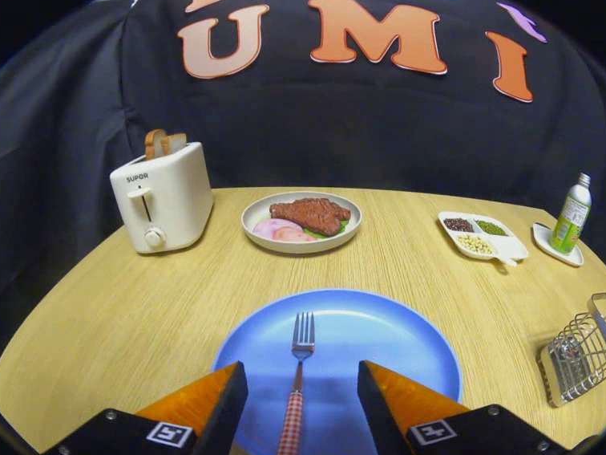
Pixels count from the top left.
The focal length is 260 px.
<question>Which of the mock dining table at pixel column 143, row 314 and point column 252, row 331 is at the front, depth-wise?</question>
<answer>Point column 252, row 331</answer>
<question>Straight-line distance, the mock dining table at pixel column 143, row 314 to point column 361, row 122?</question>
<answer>66.8 cm</answer>
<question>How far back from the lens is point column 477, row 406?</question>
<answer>13.6 cm</answer>
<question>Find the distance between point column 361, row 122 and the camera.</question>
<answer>62.9 cm</answer>
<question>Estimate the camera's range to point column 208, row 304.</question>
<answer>28.0 cm</answer>
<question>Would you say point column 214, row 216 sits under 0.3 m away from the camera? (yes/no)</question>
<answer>No</answer>
